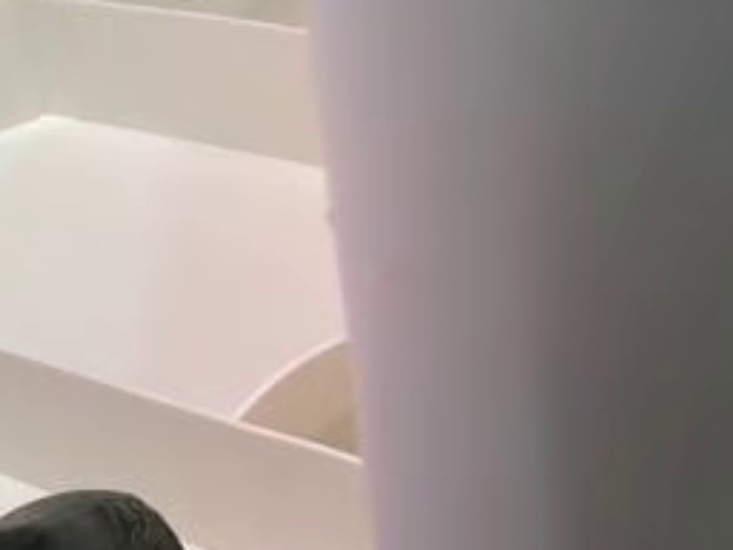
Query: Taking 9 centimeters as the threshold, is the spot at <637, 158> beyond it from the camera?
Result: no
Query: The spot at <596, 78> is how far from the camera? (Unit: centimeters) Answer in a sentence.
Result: The spot at <596, 78> sits about 4.4 centimeters away.
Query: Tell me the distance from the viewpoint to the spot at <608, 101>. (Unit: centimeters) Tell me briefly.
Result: Close to 4.5 centimeters.
